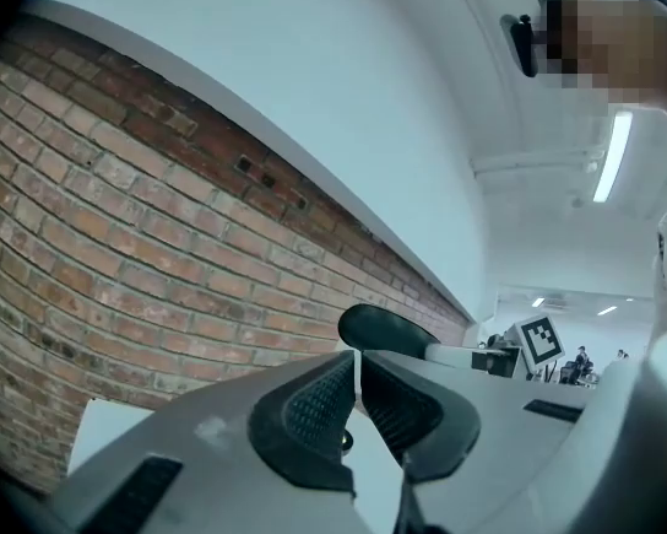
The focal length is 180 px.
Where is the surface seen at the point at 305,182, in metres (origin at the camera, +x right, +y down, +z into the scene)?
(-0.088, -0.260, 0.541)

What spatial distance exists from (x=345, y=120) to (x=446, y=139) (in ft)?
3.318

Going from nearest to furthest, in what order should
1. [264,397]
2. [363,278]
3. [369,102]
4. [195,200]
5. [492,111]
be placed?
[264,397]
[195,200]
[369,102]
[363,278]
[492,111]

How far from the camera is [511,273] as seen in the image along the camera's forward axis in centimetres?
215.6

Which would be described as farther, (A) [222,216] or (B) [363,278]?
(B) [363,278]

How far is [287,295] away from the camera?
54.3 cm

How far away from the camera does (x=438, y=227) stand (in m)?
0.889

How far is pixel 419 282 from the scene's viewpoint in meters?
1.084

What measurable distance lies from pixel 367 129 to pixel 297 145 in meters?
0.270

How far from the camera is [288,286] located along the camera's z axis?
0.544 metres

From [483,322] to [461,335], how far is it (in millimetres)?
548

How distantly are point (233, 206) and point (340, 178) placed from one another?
27.8cm

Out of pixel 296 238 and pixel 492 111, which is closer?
pixel 296 238

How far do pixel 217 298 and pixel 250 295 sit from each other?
0.084m

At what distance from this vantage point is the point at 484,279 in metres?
2.305

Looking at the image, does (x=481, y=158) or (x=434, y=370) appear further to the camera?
(x=481, y=158)

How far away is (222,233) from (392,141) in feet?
2.084

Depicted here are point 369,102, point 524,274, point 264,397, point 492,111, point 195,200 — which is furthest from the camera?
point 524,274

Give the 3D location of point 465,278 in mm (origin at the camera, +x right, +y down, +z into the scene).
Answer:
(1140, 104, 1383)

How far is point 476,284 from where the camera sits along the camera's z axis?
1776 mm

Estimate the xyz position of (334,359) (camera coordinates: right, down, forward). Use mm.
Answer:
(0, 51, 98)

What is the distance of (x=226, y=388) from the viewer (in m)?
0.065

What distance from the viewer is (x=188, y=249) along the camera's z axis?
0.373m
